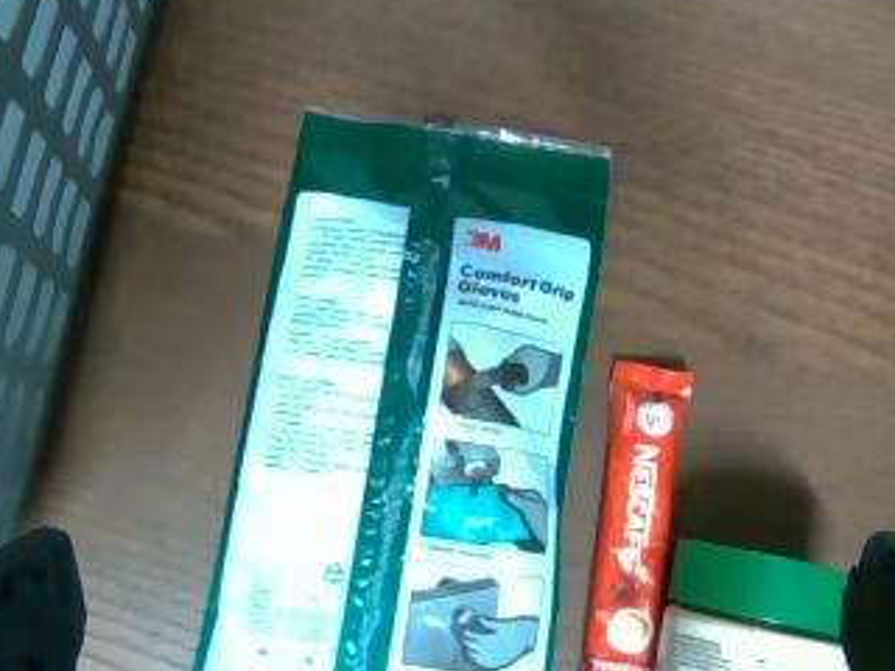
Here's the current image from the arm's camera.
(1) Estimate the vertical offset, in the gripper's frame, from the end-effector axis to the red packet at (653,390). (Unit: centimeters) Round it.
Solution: The TCP, moving up or down in the gripper's frame to center on the red packet at (653,390), needs to go 14 centimeters down.
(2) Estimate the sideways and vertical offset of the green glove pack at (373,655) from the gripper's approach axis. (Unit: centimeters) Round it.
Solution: Move the gripper 3 centimeters left and 21 centimeters down.
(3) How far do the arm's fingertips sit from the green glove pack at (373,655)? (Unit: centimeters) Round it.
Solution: 27 centimeters.
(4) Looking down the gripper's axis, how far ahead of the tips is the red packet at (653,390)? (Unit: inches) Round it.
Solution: 10 inches forward.
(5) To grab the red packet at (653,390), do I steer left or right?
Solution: My answer: right.
